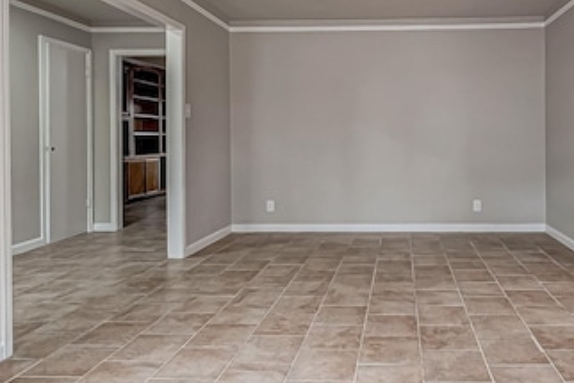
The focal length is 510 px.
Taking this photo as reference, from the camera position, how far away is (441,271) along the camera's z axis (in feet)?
13.8

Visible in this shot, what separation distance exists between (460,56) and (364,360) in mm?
4111

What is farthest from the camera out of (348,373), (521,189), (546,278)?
(521,189)

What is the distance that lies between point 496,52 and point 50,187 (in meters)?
5.14

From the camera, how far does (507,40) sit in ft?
17.7

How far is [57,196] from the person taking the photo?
625 centimetres

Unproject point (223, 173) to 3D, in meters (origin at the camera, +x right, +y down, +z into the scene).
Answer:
(-0.67, -0.23, 6.08)

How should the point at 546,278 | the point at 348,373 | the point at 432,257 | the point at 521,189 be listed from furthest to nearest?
1. the point at 521,189
2. the point at 432,257
3. the point at 546,278
4. the point at 348,373

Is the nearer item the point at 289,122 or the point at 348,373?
the point at 348,373

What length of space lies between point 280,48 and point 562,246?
3814 millimetres

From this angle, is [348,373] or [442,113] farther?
[442,113]

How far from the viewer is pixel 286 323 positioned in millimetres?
3262

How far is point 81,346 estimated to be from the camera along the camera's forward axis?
3150mm

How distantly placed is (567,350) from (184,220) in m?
3.57

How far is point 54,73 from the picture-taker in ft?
20.0

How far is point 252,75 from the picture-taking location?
6.13 meters

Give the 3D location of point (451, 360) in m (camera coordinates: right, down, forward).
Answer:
(0.83, 0.84, 2.54)

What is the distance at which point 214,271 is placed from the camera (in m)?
4.62

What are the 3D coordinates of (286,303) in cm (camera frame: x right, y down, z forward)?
(2, 75, 364)

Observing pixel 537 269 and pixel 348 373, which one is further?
pixel 537 269

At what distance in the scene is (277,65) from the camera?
19.8ft

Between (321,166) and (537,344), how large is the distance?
371 cm

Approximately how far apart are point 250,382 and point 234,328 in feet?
2.40
